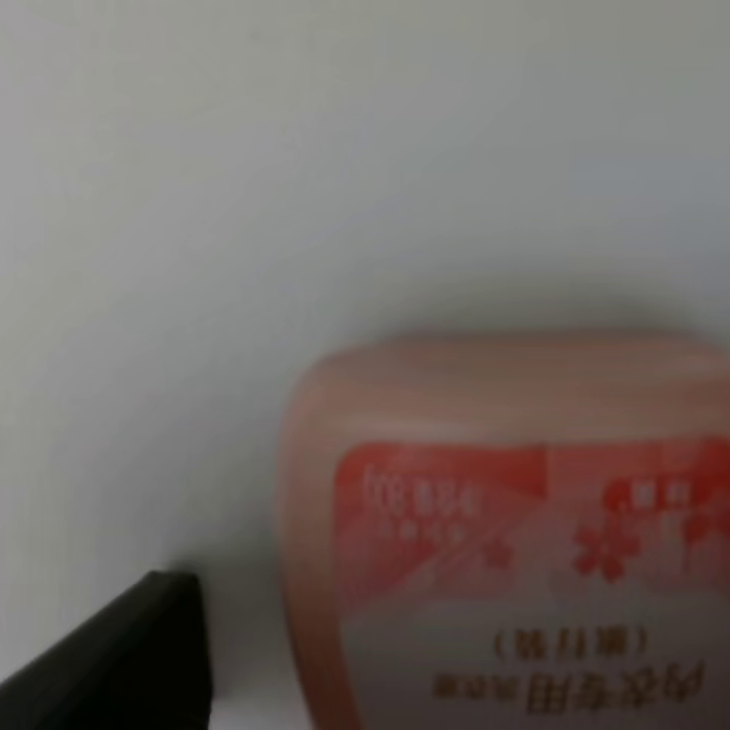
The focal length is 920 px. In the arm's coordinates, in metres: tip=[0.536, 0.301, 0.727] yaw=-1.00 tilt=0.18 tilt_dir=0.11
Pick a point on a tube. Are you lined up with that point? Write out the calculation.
Tube: pixel (533, 531)
Spot straight below the gripper: (504, 597)
Offset right in the picture ≈ 0.000 m
Offset up in the picture ≈ 0.022 m
Picture right, in the arm's axes = (cos(yaw), sin(yaw)) = (cos(-1.00), sin(-1.00)) = (0.540, -0.841)
Picture up, in the arm's axes = (-sin(yaw), cos(yaw)) = (0.841, 0.540)
Move = offset right · picture right + offset up · picture up = 0.000 · (0.540, -0.841) + 0.022 · (0.841, 0.540) = (0.019, 0.012) m
Target = tip + move = (0.536, 0.301) + (0.019, 0.012) = (0.555, 0.313) m
Distance to move = √(0.019² + 0.012²) = 0.022 m
Lined up (within 0.02 m)? 0.022 ≥ 0.02, so no
